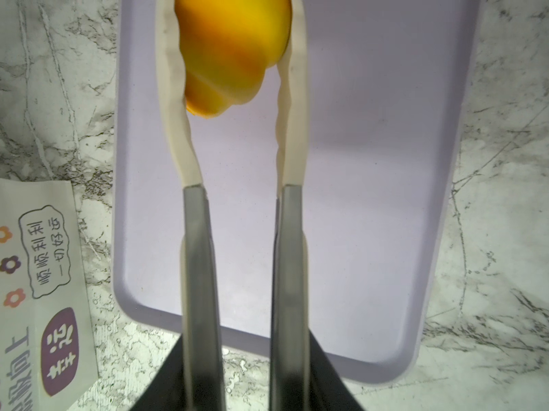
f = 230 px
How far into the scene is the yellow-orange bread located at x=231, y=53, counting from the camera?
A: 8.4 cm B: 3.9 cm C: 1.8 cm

A

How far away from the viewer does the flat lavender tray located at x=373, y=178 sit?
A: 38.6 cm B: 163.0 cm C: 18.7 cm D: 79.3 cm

C

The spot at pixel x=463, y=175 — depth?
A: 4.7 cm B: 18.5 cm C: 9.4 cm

B

